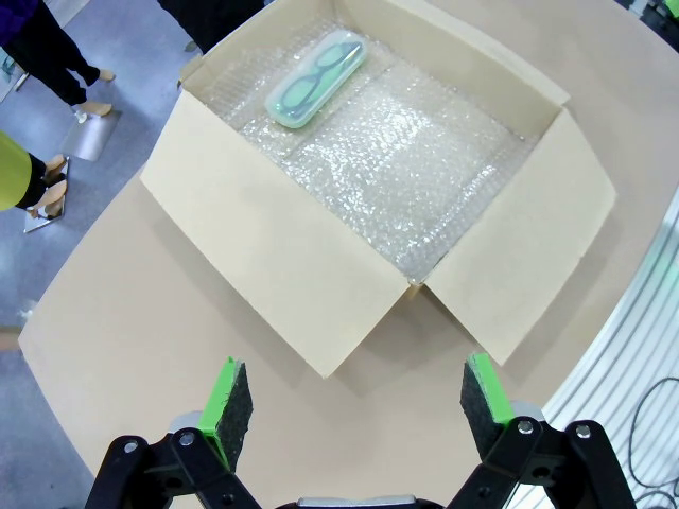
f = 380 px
As far as I can tell, the surface at (88, 237) is 486 mm from the camera.
As far as I can tell, the surface at (520, 48) is 470 mm from the camera.
As far as I can tell, the surface at (320, 407) is 401 mm from the camera.
As far as I can tell, the surface at (609, 87) is 441 mm from the camera.
As far as I can tell, the surface at (331, 265) is 342 mm from the camera.
